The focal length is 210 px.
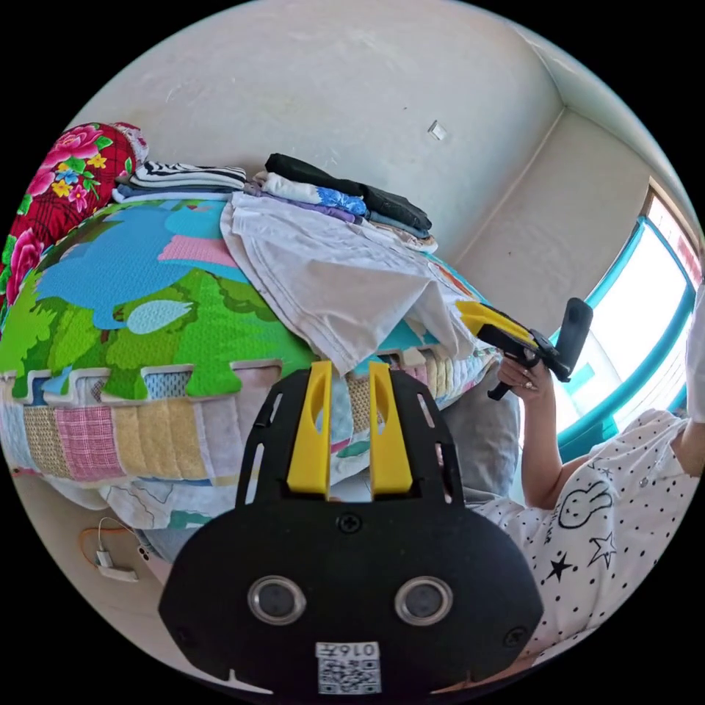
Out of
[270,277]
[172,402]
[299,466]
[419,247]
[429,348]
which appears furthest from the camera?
[419,247]

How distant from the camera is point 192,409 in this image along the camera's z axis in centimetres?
14.9

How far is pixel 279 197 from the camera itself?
54.9 centimetres

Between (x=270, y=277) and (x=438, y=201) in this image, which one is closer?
(x=270, y=277)

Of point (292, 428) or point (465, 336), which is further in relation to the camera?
point (465, 336)

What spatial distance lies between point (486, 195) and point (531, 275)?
782mm

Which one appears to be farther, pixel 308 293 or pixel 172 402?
pixel 308 293

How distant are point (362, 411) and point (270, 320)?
6.00 inches

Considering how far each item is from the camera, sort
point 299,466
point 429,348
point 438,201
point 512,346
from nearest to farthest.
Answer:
point 299,466, point 512,346, point 429,348, point 438,201

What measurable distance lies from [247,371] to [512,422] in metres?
0.577

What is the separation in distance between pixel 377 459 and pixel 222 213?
57.7cm

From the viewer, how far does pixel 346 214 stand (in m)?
0.680

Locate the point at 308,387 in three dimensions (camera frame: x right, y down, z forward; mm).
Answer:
(-22, 13, 98)

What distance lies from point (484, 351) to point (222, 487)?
0.557 meters

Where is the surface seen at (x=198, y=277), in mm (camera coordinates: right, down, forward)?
(-196, -104, 206)

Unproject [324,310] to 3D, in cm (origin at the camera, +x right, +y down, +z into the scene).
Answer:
(-3.7, -6.4, 26.1)

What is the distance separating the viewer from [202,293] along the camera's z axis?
0.196m

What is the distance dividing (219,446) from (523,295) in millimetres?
2084

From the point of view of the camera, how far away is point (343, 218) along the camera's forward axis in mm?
693

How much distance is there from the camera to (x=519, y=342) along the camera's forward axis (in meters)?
0.205

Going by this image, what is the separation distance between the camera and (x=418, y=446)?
2.84 inches

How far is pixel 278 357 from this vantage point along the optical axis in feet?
0.668

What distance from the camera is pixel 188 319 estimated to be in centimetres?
16.9
